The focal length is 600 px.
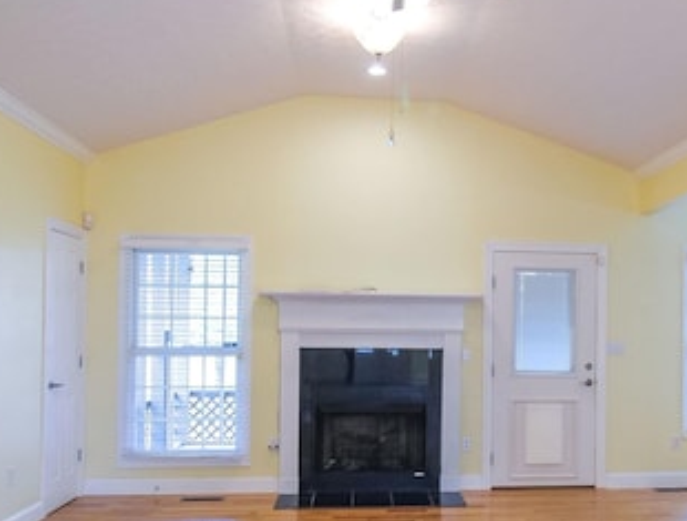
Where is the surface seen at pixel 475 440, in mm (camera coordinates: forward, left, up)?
(4802, -1106, -1519)

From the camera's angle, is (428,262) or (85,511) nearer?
(85,511)

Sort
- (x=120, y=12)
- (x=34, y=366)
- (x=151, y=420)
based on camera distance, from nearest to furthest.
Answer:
(x=120, y=12)
(x=34, y=366)
(x=151, y=420)

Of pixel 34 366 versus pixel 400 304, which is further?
pixel 400 304

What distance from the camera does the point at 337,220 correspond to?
16.4 ft

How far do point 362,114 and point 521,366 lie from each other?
251 cm

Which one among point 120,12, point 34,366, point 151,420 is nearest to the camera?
point 120,12

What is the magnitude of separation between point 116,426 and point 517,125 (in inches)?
162

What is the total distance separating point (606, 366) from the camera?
16.3 feet

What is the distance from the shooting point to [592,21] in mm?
3334

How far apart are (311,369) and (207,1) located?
104 inches

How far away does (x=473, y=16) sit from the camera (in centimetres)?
364

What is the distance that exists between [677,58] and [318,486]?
3.72 metres

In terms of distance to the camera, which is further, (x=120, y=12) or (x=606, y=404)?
(x=606, y=404)

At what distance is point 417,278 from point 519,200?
1105 mm

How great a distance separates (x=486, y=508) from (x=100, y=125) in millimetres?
3998

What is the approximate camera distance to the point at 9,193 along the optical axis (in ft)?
12.6

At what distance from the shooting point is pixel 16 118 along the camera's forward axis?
3935 millimetres

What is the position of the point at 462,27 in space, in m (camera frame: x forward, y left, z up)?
(3.80, -0.73, 1.38)

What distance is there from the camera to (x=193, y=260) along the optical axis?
4.92 metres

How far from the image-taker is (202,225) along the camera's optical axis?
492cm

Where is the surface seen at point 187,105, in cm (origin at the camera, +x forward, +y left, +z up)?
(460, 115, 111)

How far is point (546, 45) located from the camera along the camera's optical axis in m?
3.74
